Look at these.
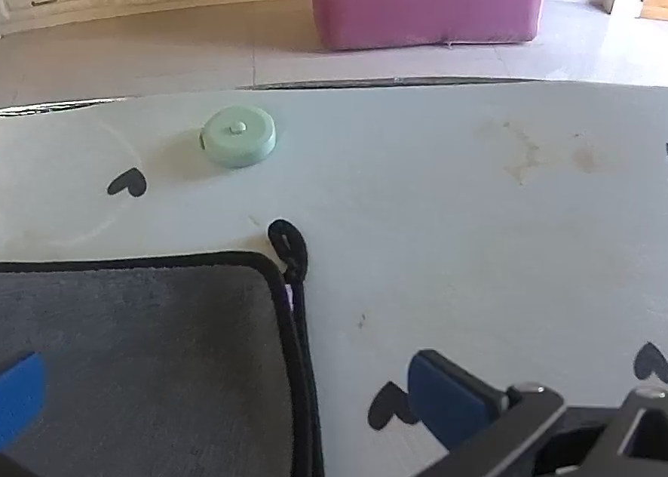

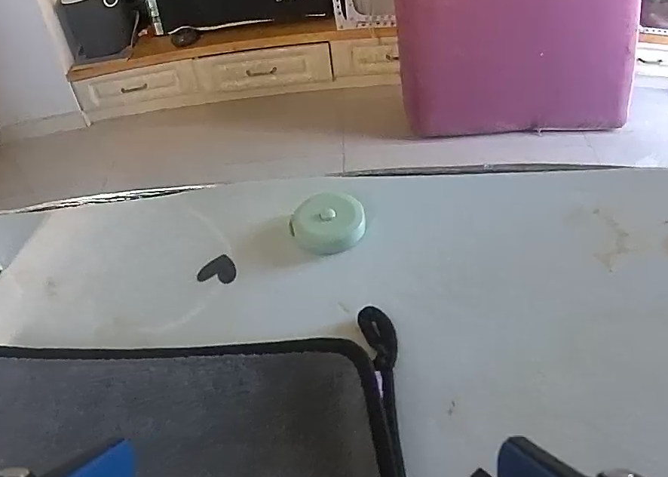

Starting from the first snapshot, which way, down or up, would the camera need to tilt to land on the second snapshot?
up
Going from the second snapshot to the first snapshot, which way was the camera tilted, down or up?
down
